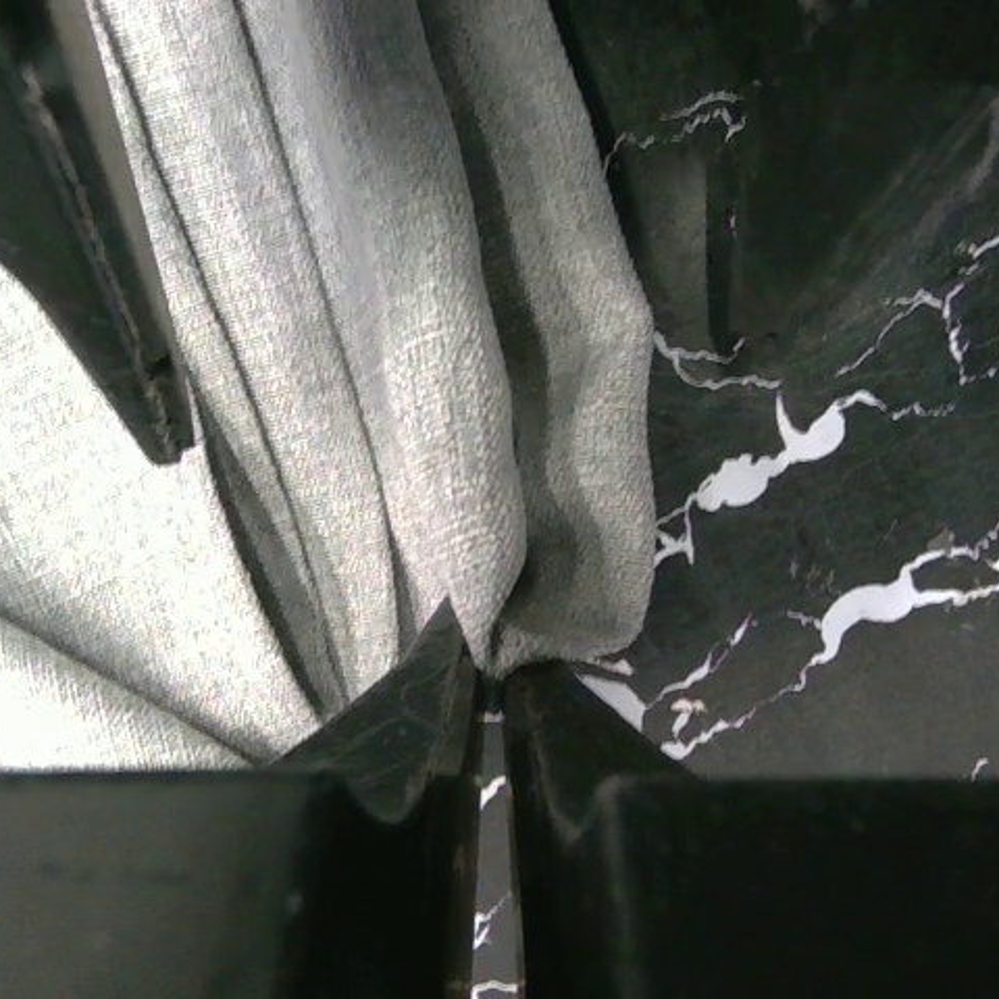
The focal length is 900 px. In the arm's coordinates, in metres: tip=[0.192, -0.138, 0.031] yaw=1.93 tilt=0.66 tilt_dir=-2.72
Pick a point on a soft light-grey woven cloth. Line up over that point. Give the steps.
Soft light-grey woven cloth: at (121, 615)
Spot straight below the gripper: (496, 589)
Offset right in the image: about -0.069 m
Offset up in the image: about -0.006 m
Image right, in the arm's axes = (cos(yaw), sin(yaw)) = (cos(1.93), sin(1.93)) = (-0.352, 0.936)
Image up, in the arm's axes = (-sin(yaw), cos(yaw)) = (-0.936, -0.352)
Move = offset right * image right + offset up * image up = -0.069 * (-0.352, 0.936) + (-0.006) * (-0.936, -0.352) = (0.030, -0.062) m
New position = tip + move = (0.192, -0.138) + (0.030, -0.062) = (0.222, -0.200) m
Distance to move = sqrt(0.030^2 + (-0.062)^2) = 0.069 m
Lined up already (within 0.02 m)? 0.069 >= 0.02, so no
